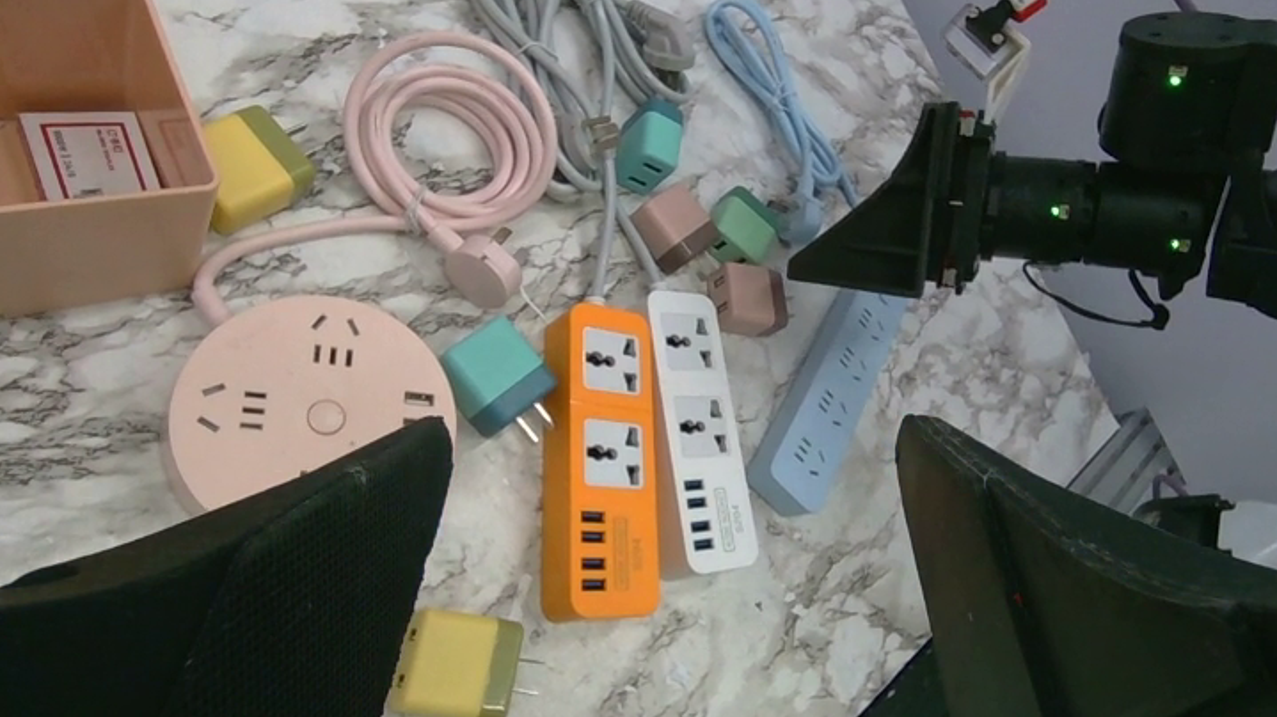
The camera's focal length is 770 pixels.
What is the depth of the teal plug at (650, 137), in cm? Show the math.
True size ~ 6.0 cm
Endpoints: (641, 194), (657, 97)
Size in pixels = sqrt((657 - 641)**2 + (194 - 97)**2) = 98 px
Depth = focal length * true size / size in pixels = 770 * 6.0 / 98 = 47.1 cm
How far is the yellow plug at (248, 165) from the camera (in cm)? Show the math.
True size ~ 4.5 cm
Endpoints: (226, 115), (270, 214)
Size in pixels = sqrt((270 - 226)**2 + (214 - 115)**2) = 108 px
Depth = focal length * true size / size in pixels = 770 * 4.5 / 108 = 32.1 cm
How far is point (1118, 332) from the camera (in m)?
0.812
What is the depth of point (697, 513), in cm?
40.6
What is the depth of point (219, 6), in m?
0.374
